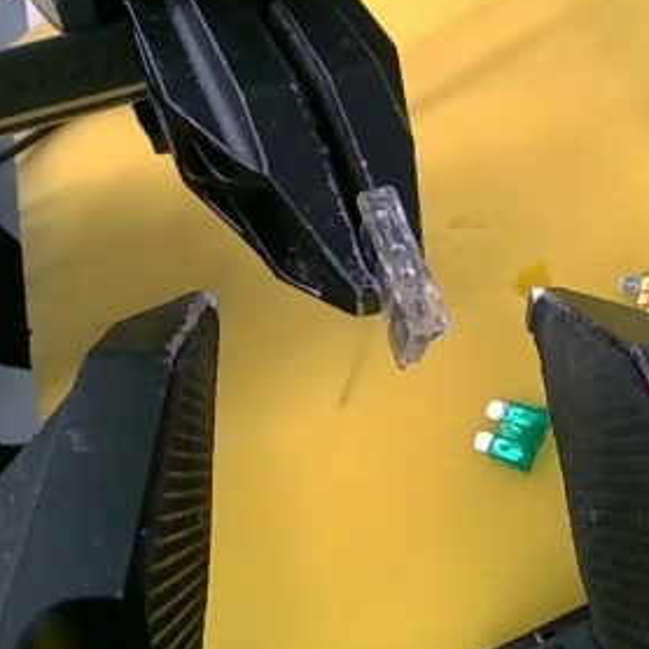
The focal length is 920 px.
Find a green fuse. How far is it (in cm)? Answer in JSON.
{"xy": [524, 423], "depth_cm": 25.2}
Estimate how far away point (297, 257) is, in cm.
11.5
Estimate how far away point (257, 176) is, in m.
0.116
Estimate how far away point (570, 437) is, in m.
0.095
